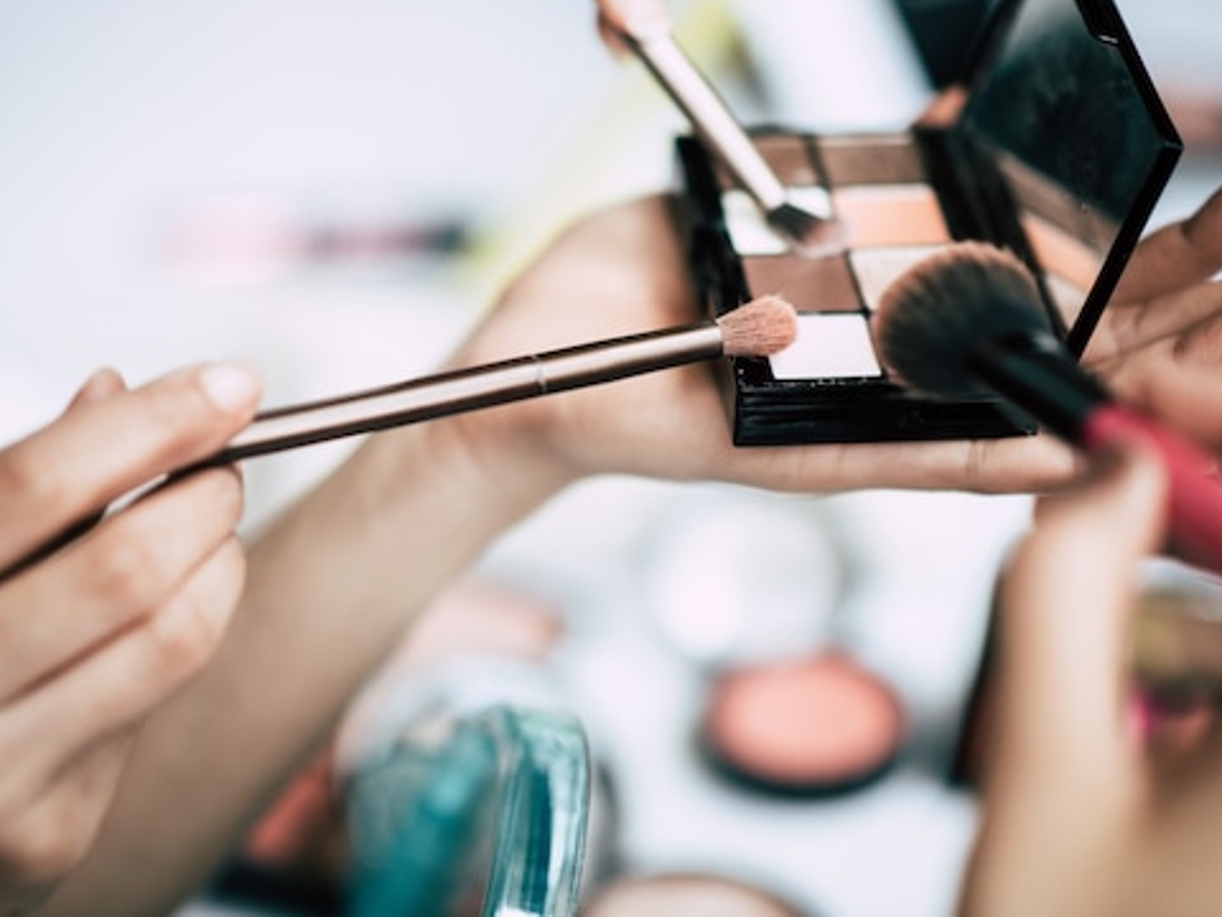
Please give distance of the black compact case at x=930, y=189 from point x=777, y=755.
6.8 inches

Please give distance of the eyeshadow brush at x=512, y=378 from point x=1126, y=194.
4.5 inches

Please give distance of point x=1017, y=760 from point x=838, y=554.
11.9 inches

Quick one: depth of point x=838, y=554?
23.5 inches

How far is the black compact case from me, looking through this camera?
17.7 inches

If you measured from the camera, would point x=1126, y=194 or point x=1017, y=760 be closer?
point x=1017, y=760

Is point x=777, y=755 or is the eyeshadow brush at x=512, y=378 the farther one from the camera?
point x=777, y=755

